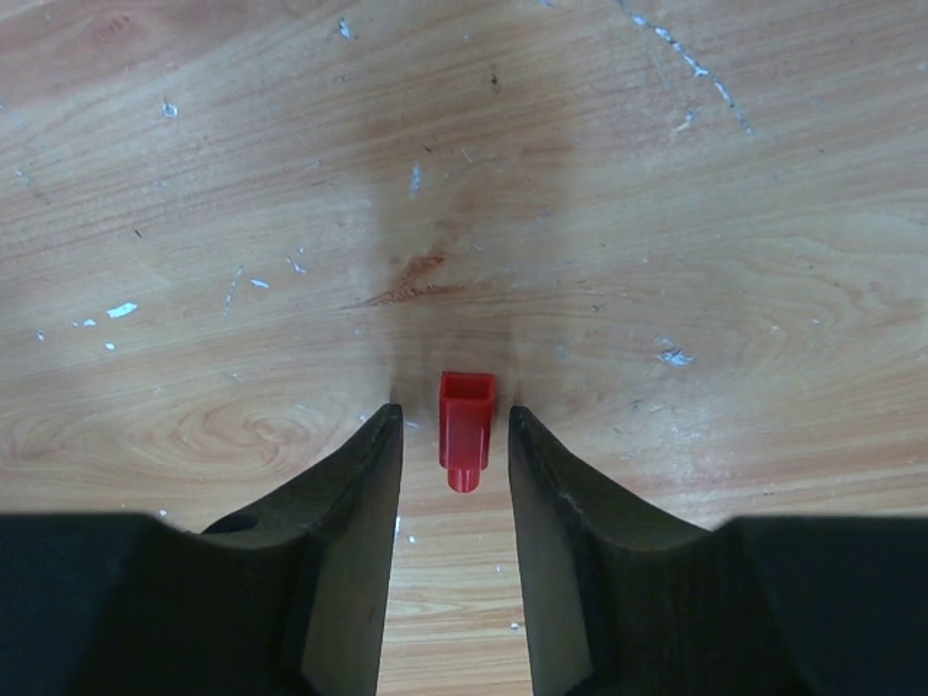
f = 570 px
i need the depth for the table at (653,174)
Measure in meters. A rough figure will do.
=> Around 0.11 meters.
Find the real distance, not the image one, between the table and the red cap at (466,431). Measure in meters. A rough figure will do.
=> Around 0.07 meters.
